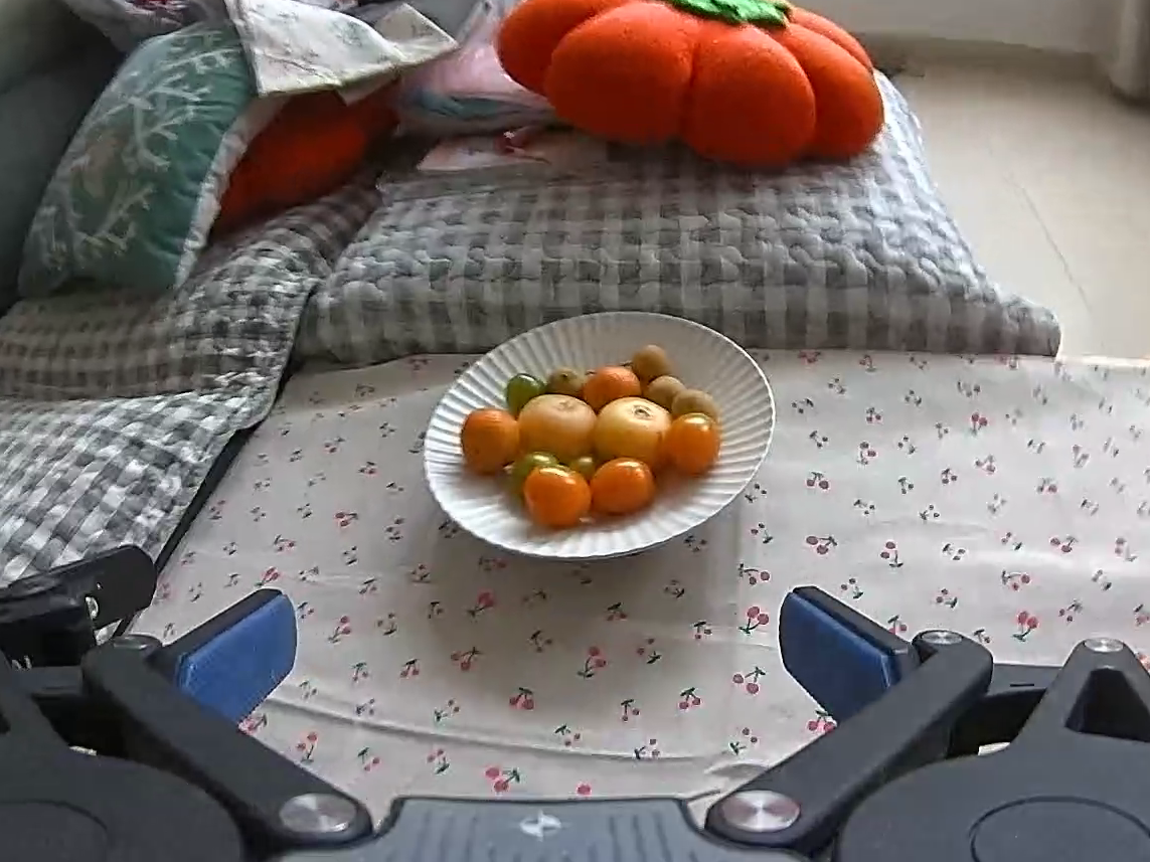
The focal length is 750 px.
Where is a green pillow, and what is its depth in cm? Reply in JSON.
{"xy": [127, 211], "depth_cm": 60.8}
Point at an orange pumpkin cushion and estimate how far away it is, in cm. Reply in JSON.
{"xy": [635, 52], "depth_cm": 54.2}
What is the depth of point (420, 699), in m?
0.377
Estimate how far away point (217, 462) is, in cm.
55.9
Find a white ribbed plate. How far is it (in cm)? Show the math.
Pixel: (707, 361)
Edges: (424, 467), (773, 404)
Size in pixels = √((773 - 424)² + (467 - 404)²) = 355 px
Real size ≈ 21.2 cm
Distance = focal length · real size / size in pixels = 750 · 21.2 / 355 = 44.8 cm
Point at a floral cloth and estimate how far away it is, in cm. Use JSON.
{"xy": [1032, 507], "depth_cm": 37.8}
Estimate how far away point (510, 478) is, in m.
0.436
